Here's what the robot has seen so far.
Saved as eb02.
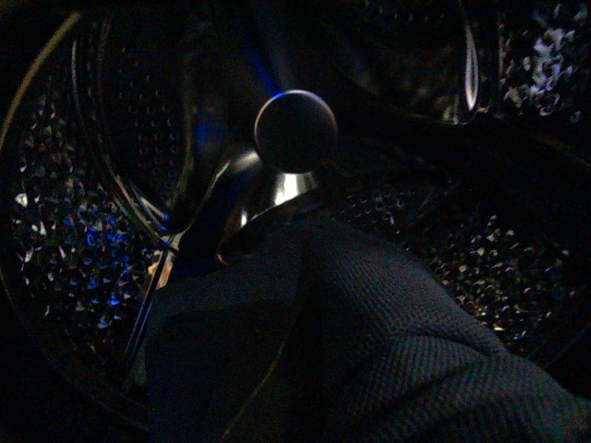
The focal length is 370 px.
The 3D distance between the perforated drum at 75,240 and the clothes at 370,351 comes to 0.390 meters.
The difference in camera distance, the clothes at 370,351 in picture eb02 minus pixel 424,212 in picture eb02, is -0.483 meters.
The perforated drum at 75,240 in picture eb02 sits 0.375 meters from the camera.
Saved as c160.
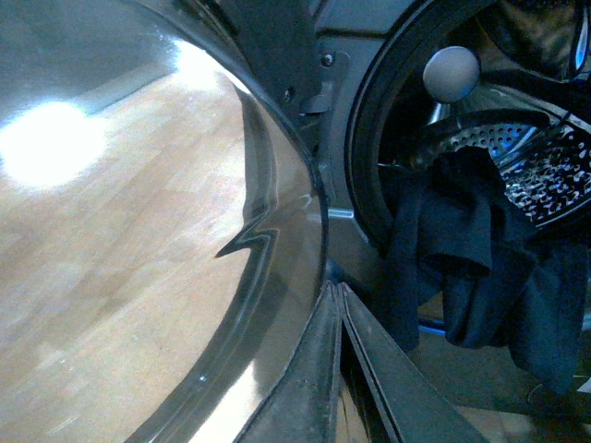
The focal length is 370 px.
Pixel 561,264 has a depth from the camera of 0.459 meters.
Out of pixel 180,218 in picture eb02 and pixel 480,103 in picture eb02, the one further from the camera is pixel 180,218 in picture eb02.
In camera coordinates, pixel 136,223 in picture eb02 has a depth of 0.498 meters.
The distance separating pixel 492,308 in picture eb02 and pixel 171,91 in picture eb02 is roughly 0.455 meters.
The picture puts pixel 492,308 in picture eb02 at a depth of 0.391 meters.
